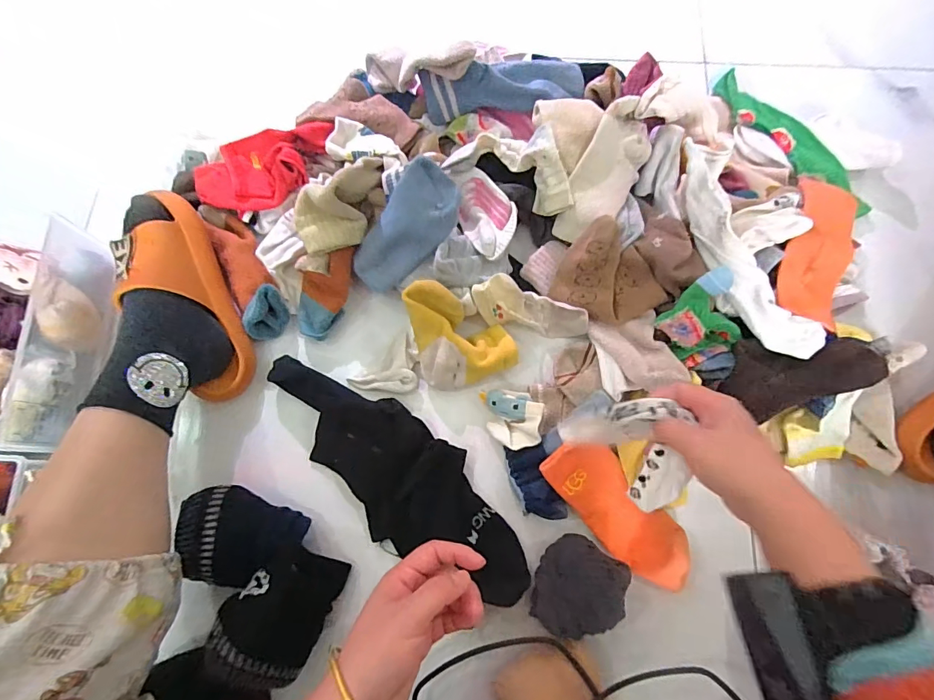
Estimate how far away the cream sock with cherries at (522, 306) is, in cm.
49.2
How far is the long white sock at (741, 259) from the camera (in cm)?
44.8
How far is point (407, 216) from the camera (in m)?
0.470
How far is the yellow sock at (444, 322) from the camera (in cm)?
48.1
